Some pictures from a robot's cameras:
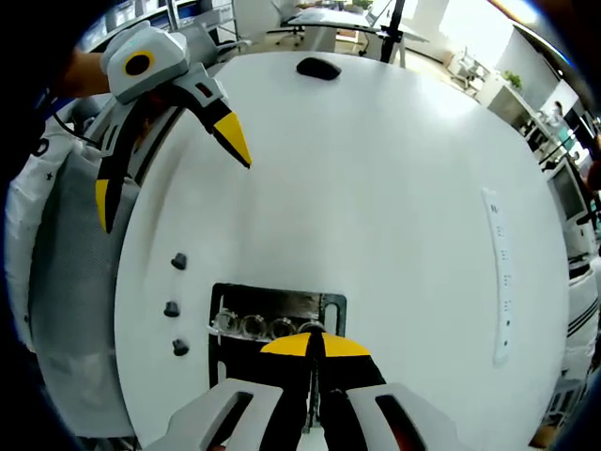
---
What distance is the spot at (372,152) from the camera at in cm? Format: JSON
{"value_cm": 25.2}
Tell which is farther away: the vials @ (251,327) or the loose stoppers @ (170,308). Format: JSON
{"value": "loose stoppers"}
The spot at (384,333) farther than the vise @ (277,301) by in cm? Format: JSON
{"value_cm": 3.4}
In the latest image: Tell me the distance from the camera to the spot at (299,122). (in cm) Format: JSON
{"value_cm": 26.5}
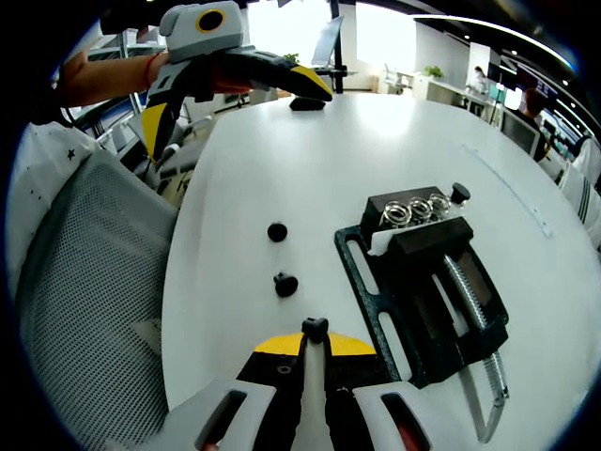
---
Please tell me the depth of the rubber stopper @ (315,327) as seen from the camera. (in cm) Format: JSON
{"value_cm": 12.8}
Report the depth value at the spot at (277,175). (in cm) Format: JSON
{"value_cm": 25.5}
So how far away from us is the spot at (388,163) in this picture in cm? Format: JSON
{"value_cm": 26.1}
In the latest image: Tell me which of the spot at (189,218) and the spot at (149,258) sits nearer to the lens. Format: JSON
{"value": "spot at (149,258)"}
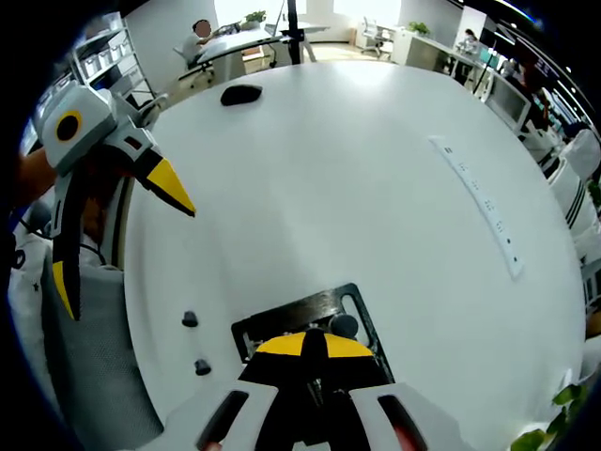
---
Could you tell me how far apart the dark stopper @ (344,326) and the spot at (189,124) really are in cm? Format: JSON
{"value_cm": 47.6}
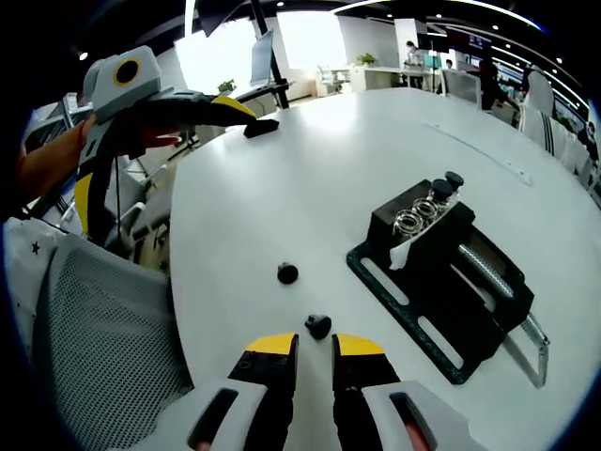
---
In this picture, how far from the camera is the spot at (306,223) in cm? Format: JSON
{"value_cm": 21.7}
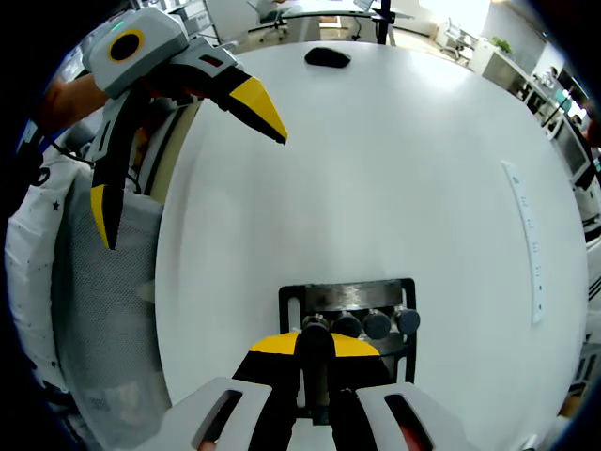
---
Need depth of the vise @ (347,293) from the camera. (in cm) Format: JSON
{"value_cm": 14.9}
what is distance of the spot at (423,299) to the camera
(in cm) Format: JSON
{"value_cm": 18.2}
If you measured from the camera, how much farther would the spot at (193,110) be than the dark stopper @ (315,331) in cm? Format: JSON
{"value_cm": 119.8}
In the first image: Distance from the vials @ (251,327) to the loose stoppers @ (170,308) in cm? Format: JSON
{"value_cm": 11.3}
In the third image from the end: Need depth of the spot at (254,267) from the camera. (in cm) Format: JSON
{"value_cm": 21.1}
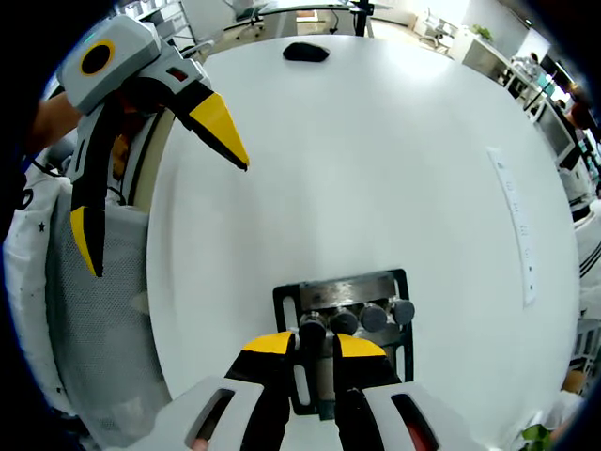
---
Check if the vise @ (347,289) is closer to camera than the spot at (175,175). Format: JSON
{"value": true}
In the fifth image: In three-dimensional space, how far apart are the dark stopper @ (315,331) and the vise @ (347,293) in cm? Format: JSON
{"value_cm": 4.4}
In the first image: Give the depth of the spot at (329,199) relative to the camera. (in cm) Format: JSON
{"value_cm": 22.6}
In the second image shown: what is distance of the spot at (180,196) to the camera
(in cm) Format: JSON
{"value_cm": 143.6}
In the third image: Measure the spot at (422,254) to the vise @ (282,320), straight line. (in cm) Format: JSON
{"value_cm": 17.5}
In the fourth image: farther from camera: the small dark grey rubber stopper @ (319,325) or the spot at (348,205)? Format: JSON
{"value": "spot at (348,205)"}
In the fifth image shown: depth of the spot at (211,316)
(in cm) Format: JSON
{"value_cm": 19.3}
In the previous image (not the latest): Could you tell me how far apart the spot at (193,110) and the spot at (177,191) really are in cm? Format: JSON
{"value_cm": 179.6}
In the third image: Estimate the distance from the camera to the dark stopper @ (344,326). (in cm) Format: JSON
{"value_cm": 12.8}
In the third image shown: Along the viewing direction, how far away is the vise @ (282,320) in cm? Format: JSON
{"value_cm": 15.0}
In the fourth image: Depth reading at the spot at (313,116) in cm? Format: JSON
{"value_cm": 47.9}
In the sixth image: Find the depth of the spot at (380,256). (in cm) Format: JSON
{"value_cm": 20.0}
